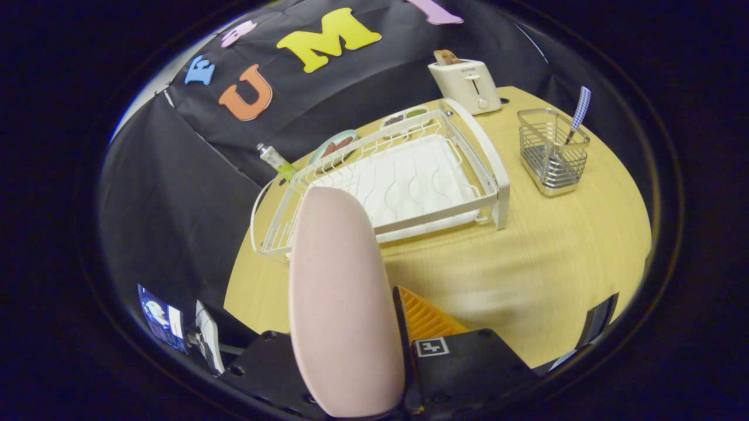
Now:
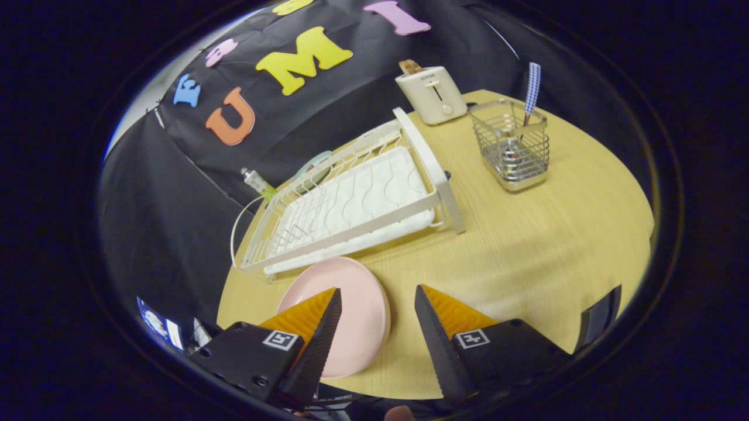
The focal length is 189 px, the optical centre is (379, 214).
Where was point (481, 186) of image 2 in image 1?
[518, 186]
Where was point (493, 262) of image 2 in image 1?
[527, 259]
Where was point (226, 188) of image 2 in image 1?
[237, 163]
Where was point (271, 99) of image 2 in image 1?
[291, 76]
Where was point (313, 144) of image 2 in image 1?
[333, 122]
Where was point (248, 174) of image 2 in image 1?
[265, 150]
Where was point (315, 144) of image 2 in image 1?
[335, 121]
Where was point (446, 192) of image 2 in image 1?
[505, 193]
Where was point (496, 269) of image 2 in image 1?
[529, 266]
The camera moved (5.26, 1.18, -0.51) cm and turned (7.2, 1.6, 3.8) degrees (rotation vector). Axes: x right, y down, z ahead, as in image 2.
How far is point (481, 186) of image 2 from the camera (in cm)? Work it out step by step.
In image 1: (518, 186)
Lens distortion: too large to triangulate
Depth by eye ≈ 23.6 cm
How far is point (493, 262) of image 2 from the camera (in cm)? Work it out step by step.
In image 1: (527, 259)
Lens distortion: too large to triangulate
Depth by eye ≈ 16.2 cm
